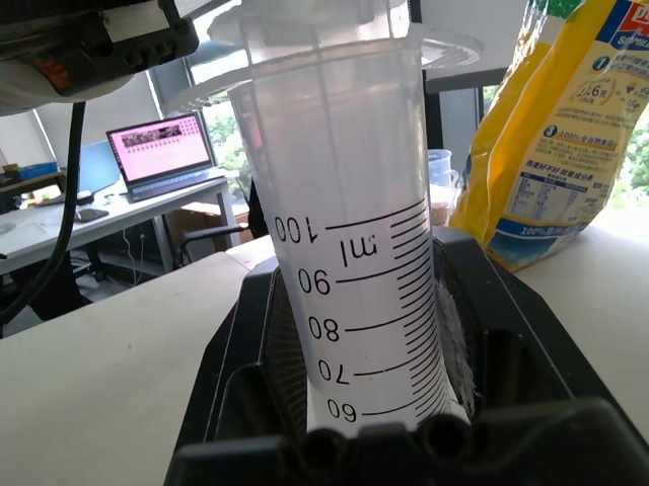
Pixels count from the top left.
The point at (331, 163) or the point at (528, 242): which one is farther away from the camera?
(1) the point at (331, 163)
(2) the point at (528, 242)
2
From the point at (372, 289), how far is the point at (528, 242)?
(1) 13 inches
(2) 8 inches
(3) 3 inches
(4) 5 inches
1
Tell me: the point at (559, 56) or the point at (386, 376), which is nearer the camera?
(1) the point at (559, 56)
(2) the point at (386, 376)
2
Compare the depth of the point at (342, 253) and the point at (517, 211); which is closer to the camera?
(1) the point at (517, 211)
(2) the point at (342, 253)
2
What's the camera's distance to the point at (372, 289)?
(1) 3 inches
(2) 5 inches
1
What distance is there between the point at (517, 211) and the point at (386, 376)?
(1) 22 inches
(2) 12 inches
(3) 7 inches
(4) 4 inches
2
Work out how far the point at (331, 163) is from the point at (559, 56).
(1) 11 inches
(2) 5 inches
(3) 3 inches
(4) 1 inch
1
